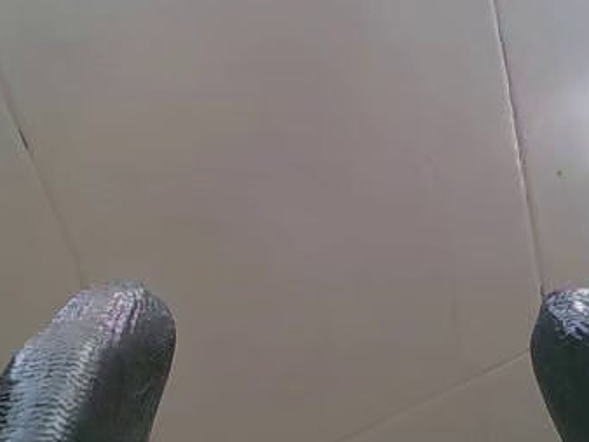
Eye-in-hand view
need distance the surface at 509,199 to the surface at 142,263 17.2 cm
The surface at 142,263 is it farther from camera than the surface at 495,190? (yes/no) no
Estimate how far from the lens the surface at 96,293 is. 9.3 cm
the surface at 89,345 further than 10 cm from cam
(yes/no) no
